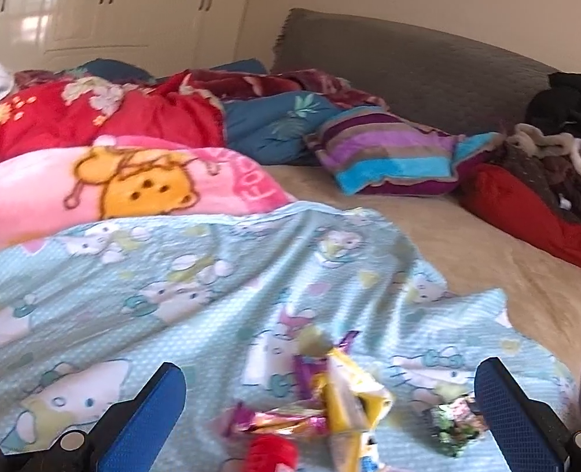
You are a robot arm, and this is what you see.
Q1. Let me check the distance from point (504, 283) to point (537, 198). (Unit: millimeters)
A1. Looks like 371 millimeters.

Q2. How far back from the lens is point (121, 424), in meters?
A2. The camera is 0.071 meters from point (121, 424).

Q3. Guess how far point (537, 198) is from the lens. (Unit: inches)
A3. Point (537, 198) sits about 28.9 inches away.

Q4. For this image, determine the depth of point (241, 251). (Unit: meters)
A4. 0.453 meters, roughly.

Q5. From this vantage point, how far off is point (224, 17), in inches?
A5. Depth: 98.2 inches.

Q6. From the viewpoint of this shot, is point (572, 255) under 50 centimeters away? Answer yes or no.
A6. No

